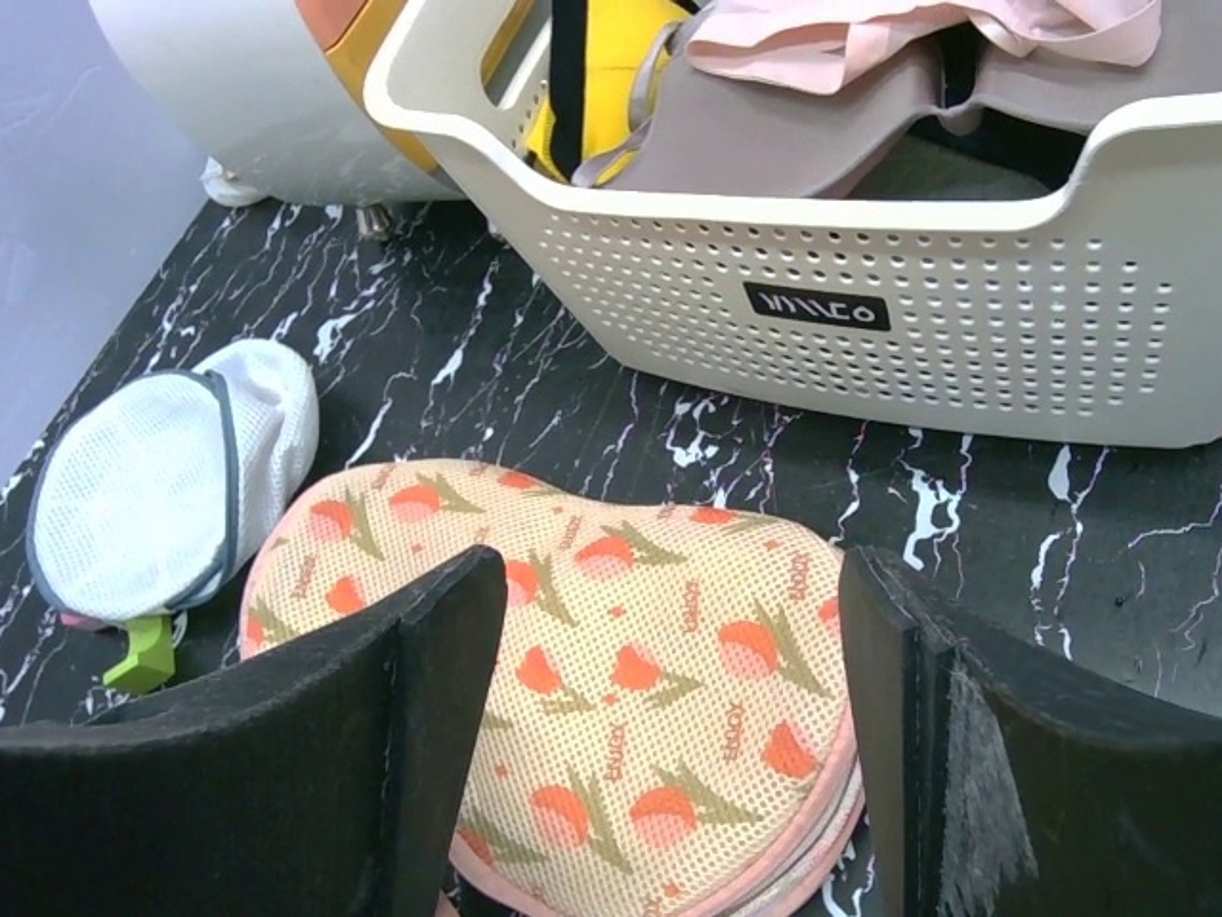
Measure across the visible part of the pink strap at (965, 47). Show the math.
Physical size ≈ 18.5 cm
Endpoints: (686, 47), (1156, 47)
Size in pixels = 1156 - 686 = 470 px
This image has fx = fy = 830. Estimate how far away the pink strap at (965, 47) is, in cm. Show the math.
Distance from the camera = focal length * physical size / size in pixels = 830 * 18.5 / 470 = 32.7 cm
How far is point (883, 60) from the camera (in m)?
0.302
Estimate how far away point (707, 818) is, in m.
0.299
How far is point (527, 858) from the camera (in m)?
0.319
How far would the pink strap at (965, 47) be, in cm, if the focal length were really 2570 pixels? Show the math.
Distance from the camera = focal length * physical size / size in pixels = 2570 * 18.5 / 470 = 101.2 cm
